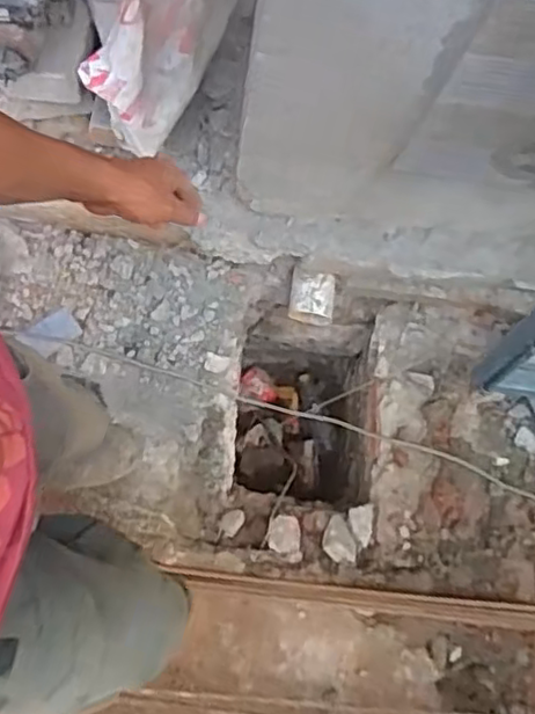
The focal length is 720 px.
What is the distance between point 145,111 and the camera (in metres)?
1.091

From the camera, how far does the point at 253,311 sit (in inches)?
62.09

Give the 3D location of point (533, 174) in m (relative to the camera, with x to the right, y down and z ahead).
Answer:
(0.378, -0.266, 1.020)

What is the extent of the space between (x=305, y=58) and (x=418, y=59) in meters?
0.131

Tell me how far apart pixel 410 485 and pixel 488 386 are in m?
0.248

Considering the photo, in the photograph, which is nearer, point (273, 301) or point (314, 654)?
point (314, 654)

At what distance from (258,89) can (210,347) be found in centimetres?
64.3

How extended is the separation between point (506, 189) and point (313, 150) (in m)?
0.300

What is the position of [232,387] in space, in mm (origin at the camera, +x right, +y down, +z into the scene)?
(-72, 47, 1434)

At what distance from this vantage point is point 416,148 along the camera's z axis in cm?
98.3

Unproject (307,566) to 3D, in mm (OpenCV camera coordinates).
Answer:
(65, 349, 1367)

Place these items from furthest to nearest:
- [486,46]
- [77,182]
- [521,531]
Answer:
[521,531] → [486,46] → [77,182]

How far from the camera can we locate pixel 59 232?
1354 mm

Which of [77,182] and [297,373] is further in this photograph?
[297,373]

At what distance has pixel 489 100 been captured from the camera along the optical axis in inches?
33.42

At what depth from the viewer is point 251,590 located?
52.35 inches

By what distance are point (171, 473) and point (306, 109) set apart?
717mm

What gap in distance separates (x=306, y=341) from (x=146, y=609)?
0.960 m

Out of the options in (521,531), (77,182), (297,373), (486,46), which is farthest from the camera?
(297,373)

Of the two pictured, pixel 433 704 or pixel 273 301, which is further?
pixel 273 301

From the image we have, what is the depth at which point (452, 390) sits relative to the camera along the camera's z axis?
1487 millimetres

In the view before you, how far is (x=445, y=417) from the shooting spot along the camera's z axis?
148.8cm

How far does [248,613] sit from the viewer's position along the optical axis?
1321 millimetres
